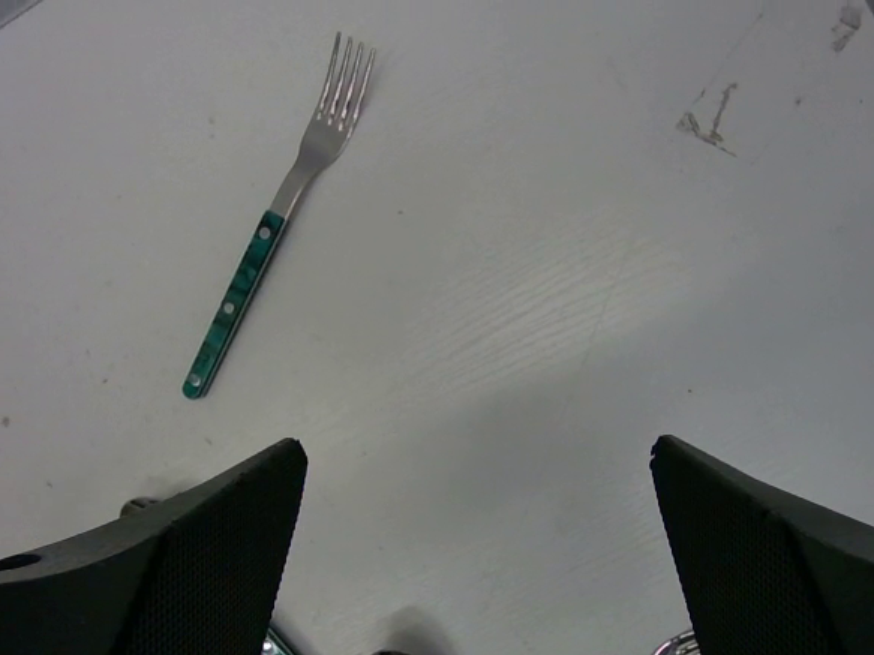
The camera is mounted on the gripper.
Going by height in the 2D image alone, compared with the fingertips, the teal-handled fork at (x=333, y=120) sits higher.
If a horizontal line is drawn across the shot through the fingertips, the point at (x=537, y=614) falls below it.
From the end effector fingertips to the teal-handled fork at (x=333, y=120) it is 248 millimetres.
